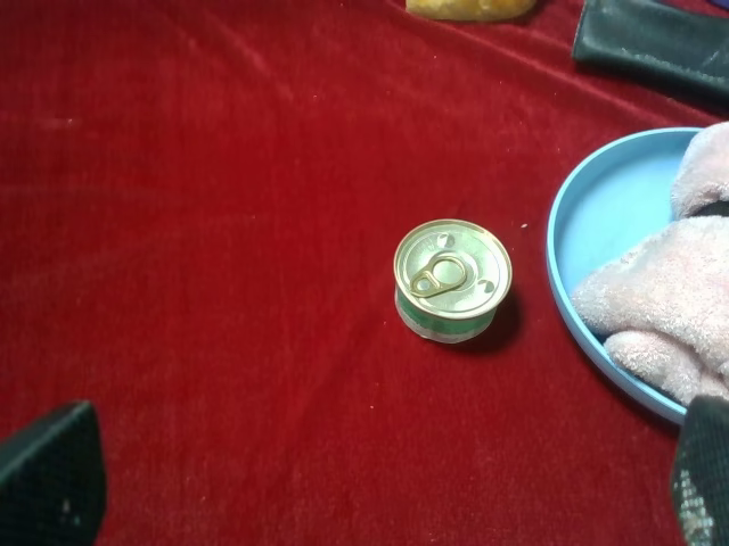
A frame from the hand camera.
Q1. Guess how far the towel at 673,308 is from the lens.
A1. Its depth is about 36.2 cm.

Q2. How far apart, point to point, are the small tin can at 452,278 and the spot at pixel 265,155?
A2. Just about 18.2 cm.

Q3. The spot at pixel 338,315 vs the spot at pixel 316,158: is the first one farther from the camera? (Y/N)
A3. N

Q4. Who's closer to the camera, the spot at pixel 265,155 or the small tin can at 452,278?
A4. Going with the small tin can at 452,278.

Q5. Please verify whether the lens is less than 90 cm from the spot at pixel 583,381. (Y/N)
A5. Y

Q6. Find the depth of the spot at pixel 368,289.
A6. Depth: 43.5 cm.

Q7. From this vantage point, how far off is the spot at pixel 52,367?
A7. 40.7 cm, roughly.

